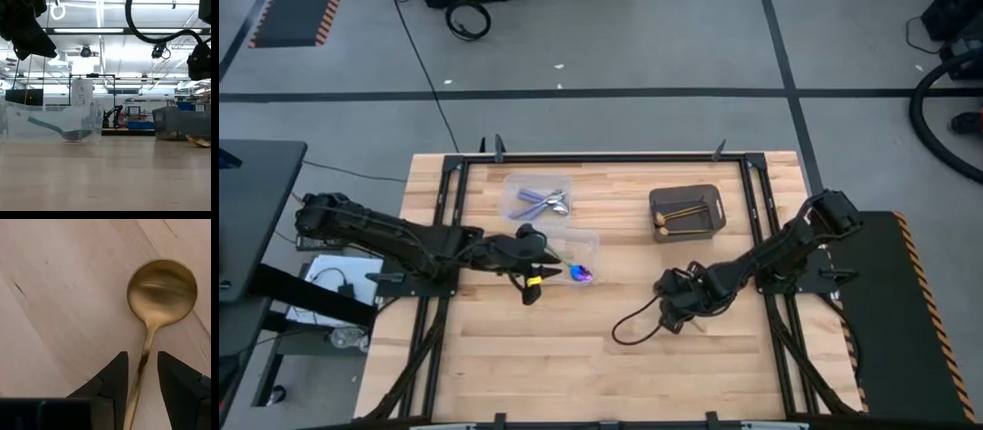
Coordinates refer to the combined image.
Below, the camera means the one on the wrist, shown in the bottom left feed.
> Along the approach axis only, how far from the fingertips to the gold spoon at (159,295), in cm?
0.7 centimetres
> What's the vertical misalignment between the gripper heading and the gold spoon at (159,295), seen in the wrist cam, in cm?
3.5 centimetres up
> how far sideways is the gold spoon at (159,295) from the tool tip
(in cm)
0.7 centimetres right
